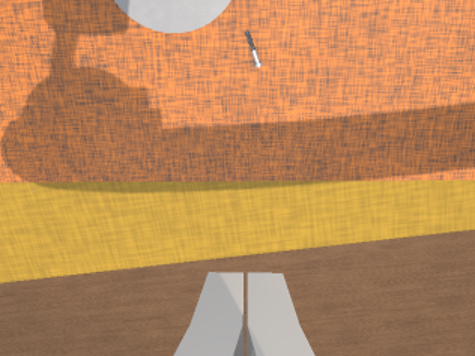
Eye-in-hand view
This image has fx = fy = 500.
The camera sees the bolt at a depth of 0.375m.
Depth-wise, along the approach, pixel (x=108, y=69) lies in front of the fingers by 0.307m.
From the fingertips, the distance to pixel (x=384, y=105) comes to 0.324m.
To reach pixel (x=108, y=69), the hand has to go left.
